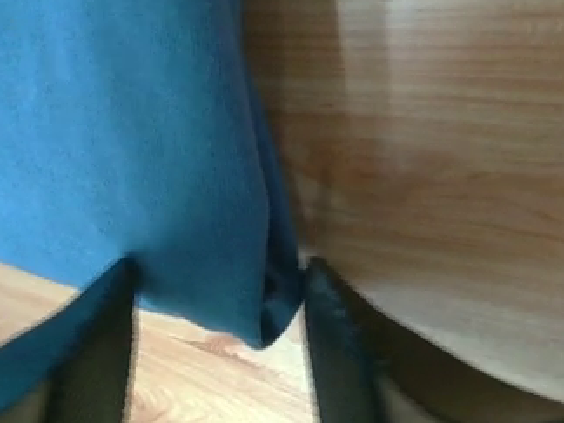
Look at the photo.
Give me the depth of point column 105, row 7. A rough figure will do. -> roughly 110 millimetres
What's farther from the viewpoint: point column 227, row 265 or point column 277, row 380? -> point column 277, row 380
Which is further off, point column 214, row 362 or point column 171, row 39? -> point column 214, row 362
